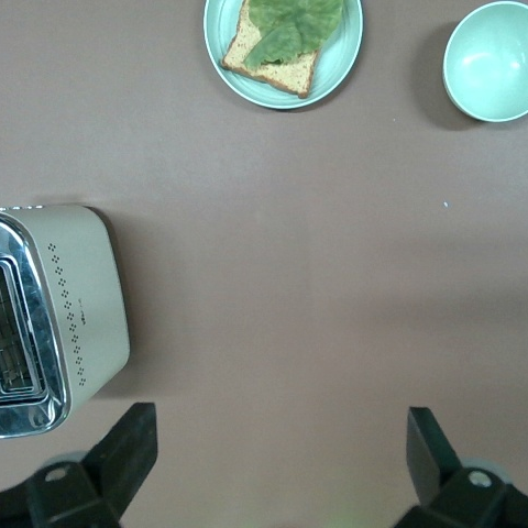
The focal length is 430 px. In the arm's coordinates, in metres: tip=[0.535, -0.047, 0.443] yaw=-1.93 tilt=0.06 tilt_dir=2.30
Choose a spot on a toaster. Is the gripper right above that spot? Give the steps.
Toaster: pixel (35, 270)
Where the gripper would land: (310, 268)
Error right in the picture ~ -0.279 m
Error up in the picture ~ 0.029 m
Picture right, in the arm's axes = (cos(yaw), sin(yaw)) = (cos(-1.93), sin(-1.93)) = (-0.352, -0.936)
Picture up, in the arm's axes = (-sin(yaw), cos(yaw)) = (0.936, -0.352)
Move = error right * picture right + error up * picture up = -0.279 * (-0.352, -0.936) + 0.029 * (0.936, -0.352) = (0.125, 0.251) m
Goal = tip + move = (0.535, -0.047) + (0.125, 0.251) = (0.660, 0.204) m
Length of the move = sqrt(0.125**2 + 0.251**2) = 0.280 m
Lined up (within 0.02 m)? 0.280 >= 0.02, so no
